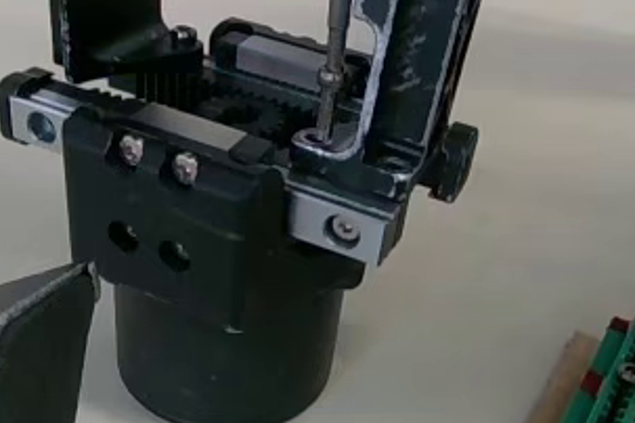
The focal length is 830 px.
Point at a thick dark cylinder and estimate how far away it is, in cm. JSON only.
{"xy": [208, 377], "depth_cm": 15.8}
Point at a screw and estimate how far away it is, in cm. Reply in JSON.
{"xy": [133, 147], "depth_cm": 13.0}
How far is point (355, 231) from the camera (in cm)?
13.1
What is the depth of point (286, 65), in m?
0.161
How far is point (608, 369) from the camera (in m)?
0.179
